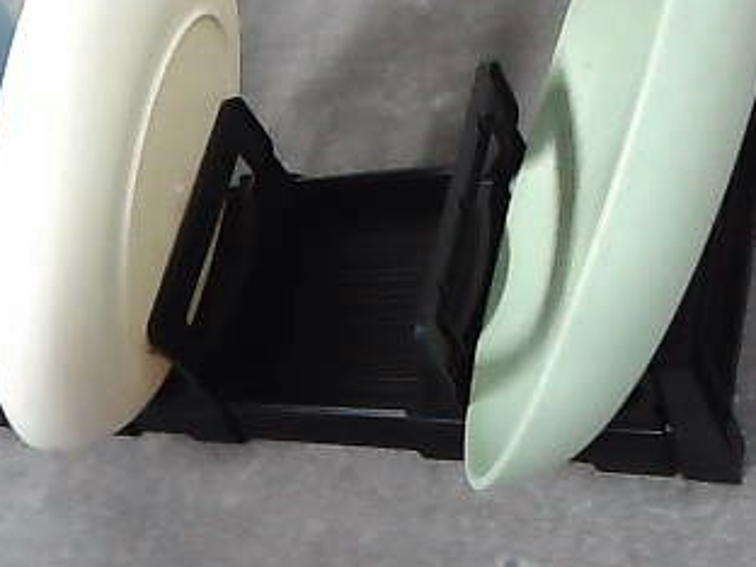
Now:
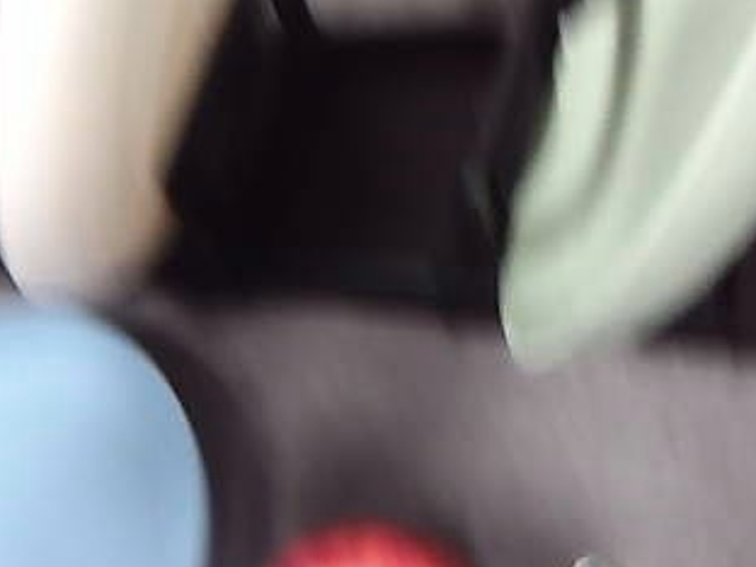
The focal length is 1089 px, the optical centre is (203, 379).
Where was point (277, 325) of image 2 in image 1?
[268, 462]
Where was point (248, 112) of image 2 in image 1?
[231, 267]
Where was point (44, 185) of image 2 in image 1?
[32, 354]
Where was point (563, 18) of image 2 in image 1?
[504, 173]
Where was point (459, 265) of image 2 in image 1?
[426, 400]
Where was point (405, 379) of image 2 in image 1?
[387, 509]
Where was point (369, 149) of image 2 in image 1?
[345, 294]
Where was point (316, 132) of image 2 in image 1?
[296, 280]
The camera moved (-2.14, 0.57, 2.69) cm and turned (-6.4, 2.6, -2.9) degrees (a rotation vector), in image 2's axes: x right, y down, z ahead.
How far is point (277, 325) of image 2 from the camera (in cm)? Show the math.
In image 1: (268, 462)
Lens distortion: small
With the camera's turn undone = (268, 462) rotated by (6.4, -2.6, 2.9) degrees = (217, 342)
Shift in x = 217 - 277 = -60 px
Pixels from centre = 217 - 203 = 14 px
Depth = (focal length * move right - pixels from centre * move ahead) / shift = (1089 * (-2.14) - 14 * 2.69) / (-60) = (-2330.46 - 37.66) / (-60) = -2368.12 / (-60) = 39.5 cm
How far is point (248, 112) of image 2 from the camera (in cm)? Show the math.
In image 1: (231, 267)
Lens distortion: small
With the camera's turn undone = (231, 267) rotated by (6.4, -2.6, 2.9) degrees = (190, 143)
Shift in x = 190 - 248 = -58 px
Pixels from centre = 190 - 203 = -13 px
Depth = (focal length * move right - pixels from centre * move ahead) / shift = (1089 * (-2.14) - (-13) * 2.69) / (-58) = (-2330.46 - (-34.97)) / (-58) = -2295.49 / (-58) = 39.6 cm
